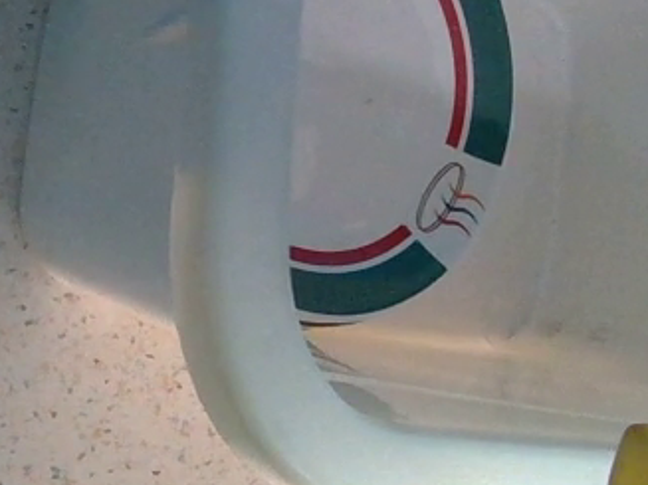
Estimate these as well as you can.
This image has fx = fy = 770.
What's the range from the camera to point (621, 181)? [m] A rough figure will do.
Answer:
0.41 meters
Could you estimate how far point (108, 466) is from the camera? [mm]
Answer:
278 millimeters
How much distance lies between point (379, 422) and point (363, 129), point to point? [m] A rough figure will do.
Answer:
0.19 meters
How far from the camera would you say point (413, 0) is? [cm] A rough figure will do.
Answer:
31 centimeters
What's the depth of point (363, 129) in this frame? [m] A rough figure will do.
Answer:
0.30 meters
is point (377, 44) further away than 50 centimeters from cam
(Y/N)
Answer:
N
